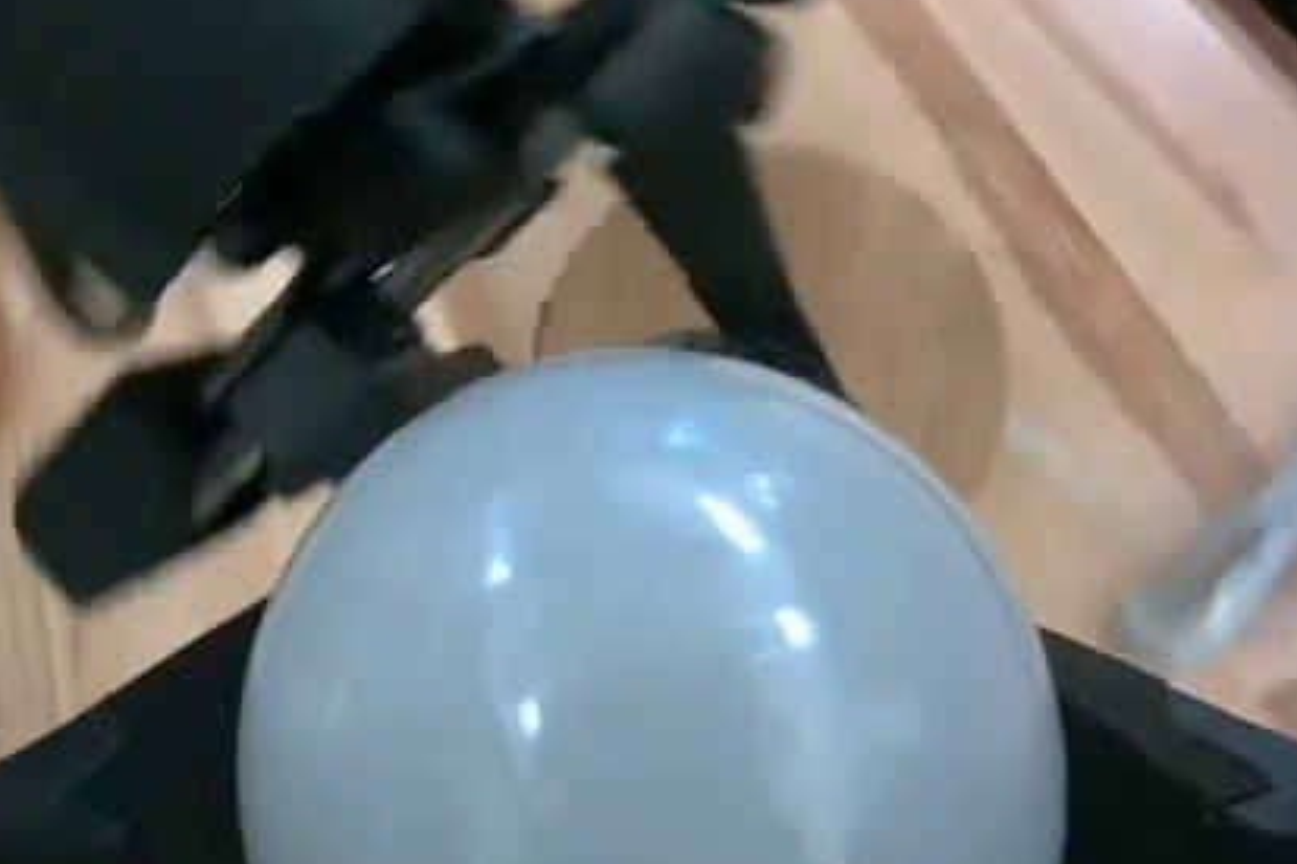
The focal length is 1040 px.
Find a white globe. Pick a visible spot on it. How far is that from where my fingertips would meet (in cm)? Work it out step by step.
Where the fingertips would meet: at (638, 610), depth ~ 10.9 cm
White globe: at (657, 765), depth ~ 6.5 cm
Forward = object depth - fingertip depth = 6.5 - 10.9 = -4.4 cm
Right of the fingertips ~ -0.3 cm
Down from the fingertips ~ 0.2 cm
Total distance = sqrt(forward**2 + right**2 + down**2) = sqrt((-4.4)**2 + (-0.3)**2 + 0.2**2) = 4.4 cm
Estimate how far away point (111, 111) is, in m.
0.104
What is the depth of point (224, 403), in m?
0.174
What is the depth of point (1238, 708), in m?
0.309
